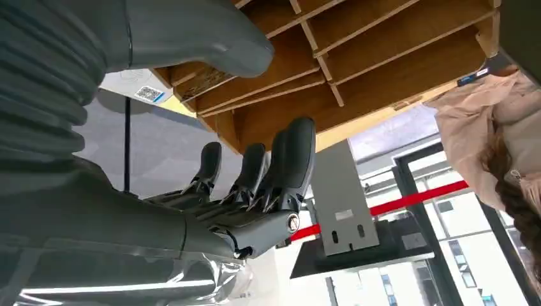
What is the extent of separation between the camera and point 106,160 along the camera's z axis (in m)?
2.07

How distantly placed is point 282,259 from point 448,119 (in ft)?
8.78

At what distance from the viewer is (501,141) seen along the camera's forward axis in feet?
2.35

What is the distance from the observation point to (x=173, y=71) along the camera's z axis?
19.6cm

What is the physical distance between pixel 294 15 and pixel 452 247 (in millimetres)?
3509

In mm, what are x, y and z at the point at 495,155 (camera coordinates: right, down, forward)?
(594, 0, 724)

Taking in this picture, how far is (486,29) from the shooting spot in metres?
0.17

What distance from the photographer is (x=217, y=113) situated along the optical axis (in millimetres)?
237

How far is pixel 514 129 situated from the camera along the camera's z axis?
0.69m

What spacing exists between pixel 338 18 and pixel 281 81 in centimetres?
5.4

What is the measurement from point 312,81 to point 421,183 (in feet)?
11.94

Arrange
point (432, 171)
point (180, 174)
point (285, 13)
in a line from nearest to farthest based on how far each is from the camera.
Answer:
1. point (285, 13)
2. point (180, 174)
3. point (432, 171)

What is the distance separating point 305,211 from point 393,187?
1.22m

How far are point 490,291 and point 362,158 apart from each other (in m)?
1.74

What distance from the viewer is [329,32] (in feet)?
0.58

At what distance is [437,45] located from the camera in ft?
0.63

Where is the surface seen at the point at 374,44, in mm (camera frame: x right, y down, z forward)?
(70, -75, 187)

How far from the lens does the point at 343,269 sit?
0.97 meters

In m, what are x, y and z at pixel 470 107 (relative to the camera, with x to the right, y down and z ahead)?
(0.527, -0.126, 0.723)

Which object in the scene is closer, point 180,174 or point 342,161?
point 342,161

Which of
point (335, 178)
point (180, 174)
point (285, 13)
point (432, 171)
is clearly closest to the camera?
point (285, 13)

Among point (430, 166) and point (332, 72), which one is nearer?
point (332, 72)

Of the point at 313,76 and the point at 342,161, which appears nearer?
the point at 313,76
